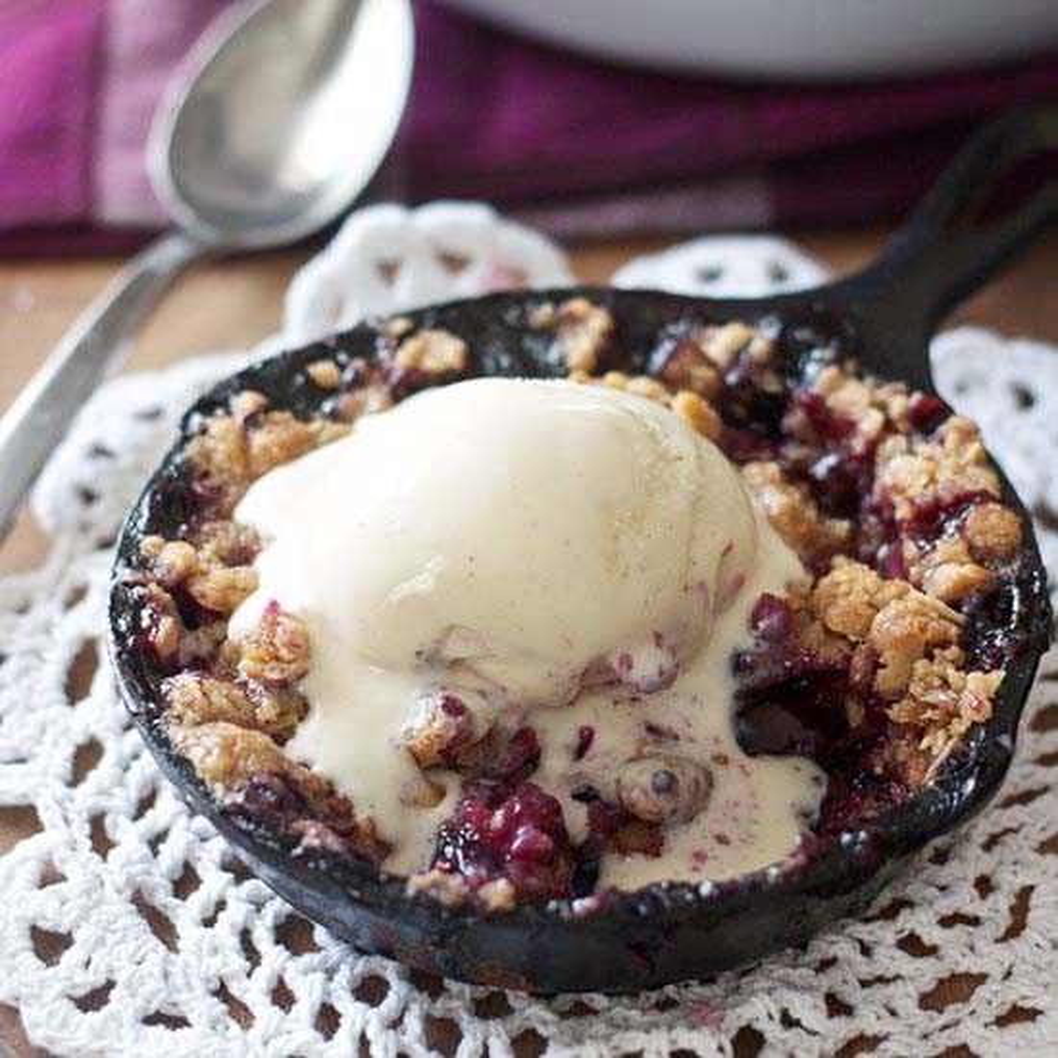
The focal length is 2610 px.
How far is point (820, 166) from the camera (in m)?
0.461
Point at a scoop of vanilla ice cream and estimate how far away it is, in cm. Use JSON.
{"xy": [491, 564], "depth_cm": 32.8}
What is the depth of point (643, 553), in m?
0.332
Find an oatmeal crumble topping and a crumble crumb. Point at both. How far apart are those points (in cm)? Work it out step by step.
Oatmeal crumble topping: pixel (808, 643), depth ≈ 33.6 cm
Crumble crumb: pixel (933, 468), depth ≈ 35.1 cm
Offset in the image plane ≈ 2.9 cm
Depth offset = 35.1 - 33.6 = 1.5 cm
Total distance = √(offset in the image plane² + depth offset²) = √(2.9² + 1.5²) = 3.3 cm
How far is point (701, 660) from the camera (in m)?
0.335
